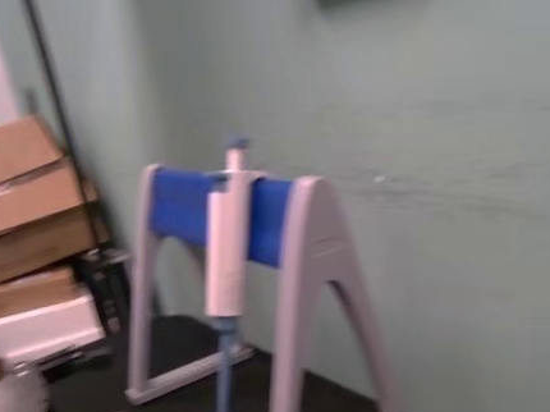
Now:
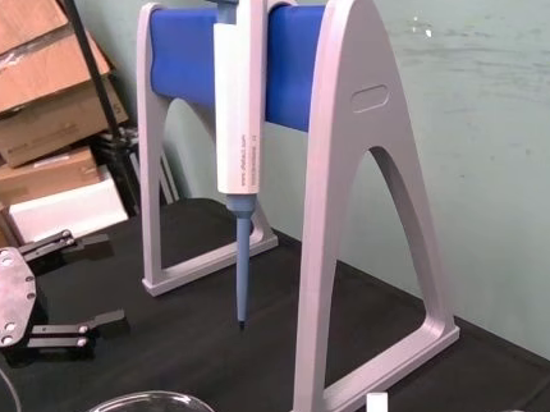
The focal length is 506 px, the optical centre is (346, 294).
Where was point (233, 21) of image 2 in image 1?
[224, 190]
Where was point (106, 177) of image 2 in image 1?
[82, 294]
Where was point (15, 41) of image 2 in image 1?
[8, 175]
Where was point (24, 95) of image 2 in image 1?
[12, 221]
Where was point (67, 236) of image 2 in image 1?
[74, 350]
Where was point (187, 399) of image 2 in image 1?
out of view
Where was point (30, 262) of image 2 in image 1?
[44, 372]
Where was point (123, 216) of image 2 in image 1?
[99, 331]
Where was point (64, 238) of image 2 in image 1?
[71, 352]
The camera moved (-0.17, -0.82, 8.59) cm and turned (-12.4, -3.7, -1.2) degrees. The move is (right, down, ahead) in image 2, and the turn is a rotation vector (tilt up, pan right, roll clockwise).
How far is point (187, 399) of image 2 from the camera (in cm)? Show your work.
Match in image 1: out of view, so can't triangulate
Depth by eye ≈ 24.2 cm
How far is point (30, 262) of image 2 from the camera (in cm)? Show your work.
Match in image 1: (44, 372)
Lens distortion: small
Without the rotation = (44, 372) rotated by (12.4, 3.7, 1.2) degrees = (89, 255)
Disparity in x = 89 - 30 = 59 px
Pixels from centre = 89 - 346 = -257 px
Depth = (focal length × move right - pixels from centre × move ahead) / disparity = (506 × (-0.17) - (-257) × 8.59) / 59 = (-86.02 - (-2207.63)) / 59 = 2121.61 / 59 = 36.0 cm
